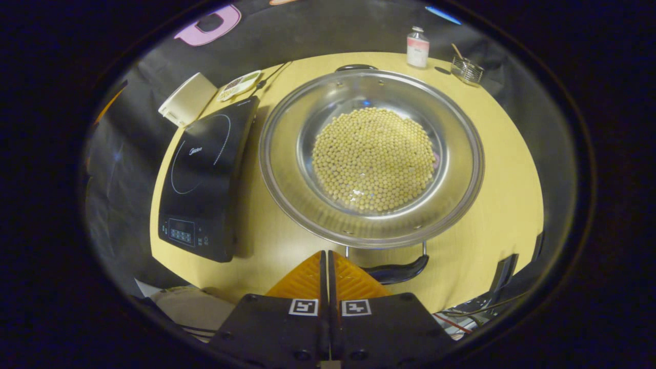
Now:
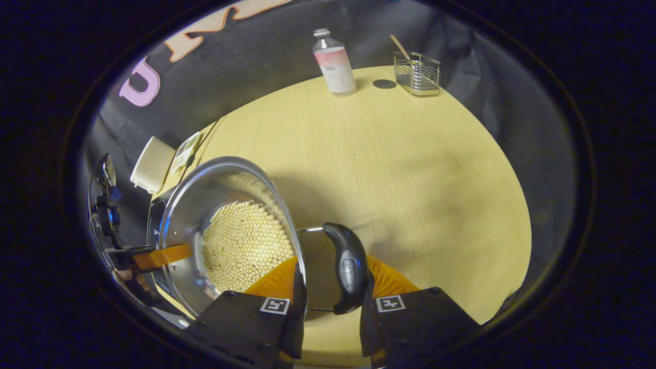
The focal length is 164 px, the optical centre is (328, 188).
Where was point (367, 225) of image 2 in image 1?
hidden
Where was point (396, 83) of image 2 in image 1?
[450, 72]
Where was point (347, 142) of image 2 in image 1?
hidden
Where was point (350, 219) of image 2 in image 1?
hidden
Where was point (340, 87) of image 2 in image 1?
[418, 63]
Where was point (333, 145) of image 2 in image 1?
hidden
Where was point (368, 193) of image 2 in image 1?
hidden
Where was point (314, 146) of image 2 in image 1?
hidden
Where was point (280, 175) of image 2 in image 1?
hidden
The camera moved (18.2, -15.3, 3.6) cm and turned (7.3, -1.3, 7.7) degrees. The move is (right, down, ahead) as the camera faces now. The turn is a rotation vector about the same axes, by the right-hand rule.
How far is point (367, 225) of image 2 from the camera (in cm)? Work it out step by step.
In image 1: hidden, so can't triangulate
Estimated depth ~ 18.7 cm
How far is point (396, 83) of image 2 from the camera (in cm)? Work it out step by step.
In image 1: (450, 72)
Lens distortion: too large to triangulate
Estimated depth ~ 29.2 cm
